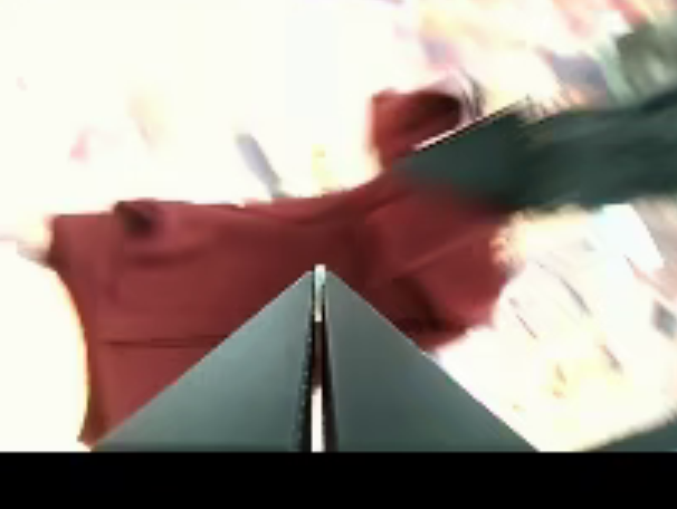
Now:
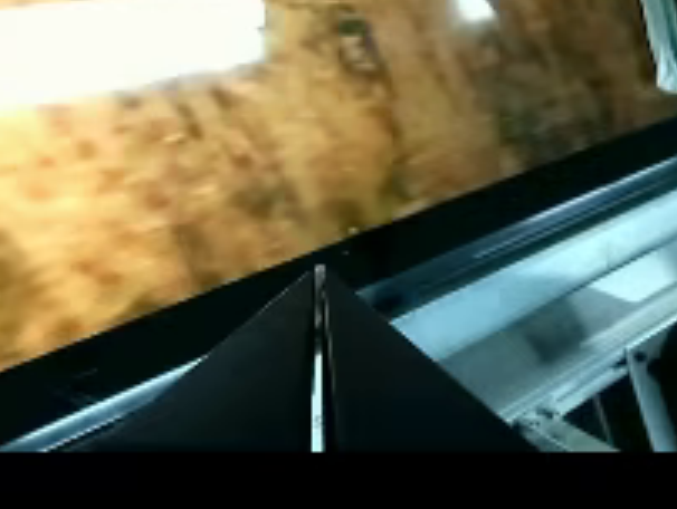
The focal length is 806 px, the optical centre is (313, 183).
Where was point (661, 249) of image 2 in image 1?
out of view
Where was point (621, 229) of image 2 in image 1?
out of view
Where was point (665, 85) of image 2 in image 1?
out of view
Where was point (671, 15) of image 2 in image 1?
out of view
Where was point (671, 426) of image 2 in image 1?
out of view
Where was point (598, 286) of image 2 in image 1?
out of view
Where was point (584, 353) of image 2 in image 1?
out of view
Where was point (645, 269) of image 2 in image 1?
out of view
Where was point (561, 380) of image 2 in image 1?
out of view
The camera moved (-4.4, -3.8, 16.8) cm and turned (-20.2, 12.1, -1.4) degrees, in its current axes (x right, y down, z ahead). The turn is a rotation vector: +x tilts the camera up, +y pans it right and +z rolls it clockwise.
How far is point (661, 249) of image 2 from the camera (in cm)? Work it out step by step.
Same point in image 1: out of view, so can't triangulate
Depth: about 67.3 cm
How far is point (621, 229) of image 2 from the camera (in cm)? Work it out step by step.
Same point in image 1: out of view, so can't triangulate
Depth: about 65.2 cm
